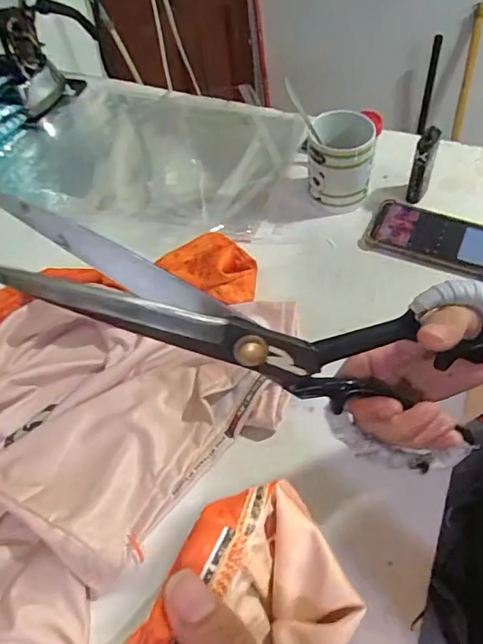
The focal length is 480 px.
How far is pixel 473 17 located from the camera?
1419 mm

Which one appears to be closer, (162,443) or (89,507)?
(89,507)

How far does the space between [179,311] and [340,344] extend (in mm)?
88

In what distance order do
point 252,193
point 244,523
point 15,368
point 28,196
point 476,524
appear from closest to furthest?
point 244,523
point 476,524
point 15,368
point 252,193
point 28,196

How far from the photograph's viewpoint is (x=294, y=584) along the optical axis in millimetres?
175

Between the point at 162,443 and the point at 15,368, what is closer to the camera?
the point at 162,443

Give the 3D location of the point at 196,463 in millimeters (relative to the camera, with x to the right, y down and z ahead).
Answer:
(-41, 133, 449)

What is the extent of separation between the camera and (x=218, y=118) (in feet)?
2.501

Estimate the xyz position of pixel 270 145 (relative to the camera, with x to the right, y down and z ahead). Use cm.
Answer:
(4.5, -25.7, 70.1)

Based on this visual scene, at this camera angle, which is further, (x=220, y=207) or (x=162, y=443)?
(x=220, y=207)

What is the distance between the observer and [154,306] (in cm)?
25.0

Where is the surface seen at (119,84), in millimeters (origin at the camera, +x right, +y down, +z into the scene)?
(-196, -388, 809)

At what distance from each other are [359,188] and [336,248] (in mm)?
85

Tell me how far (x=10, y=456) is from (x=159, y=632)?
36.5 cm

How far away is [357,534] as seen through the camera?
39.3cm

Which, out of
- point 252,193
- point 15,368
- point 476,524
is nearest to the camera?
point 476,524

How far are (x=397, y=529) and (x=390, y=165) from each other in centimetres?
47.6

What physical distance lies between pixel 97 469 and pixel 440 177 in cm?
60.0

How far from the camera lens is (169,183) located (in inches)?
27.41

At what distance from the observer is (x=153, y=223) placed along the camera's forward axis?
62.8 cm

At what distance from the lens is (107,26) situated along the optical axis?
0.849 metres

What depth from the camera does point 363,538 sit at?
390 mm

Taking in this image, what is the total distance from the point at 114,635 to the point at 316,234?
0.468 metres
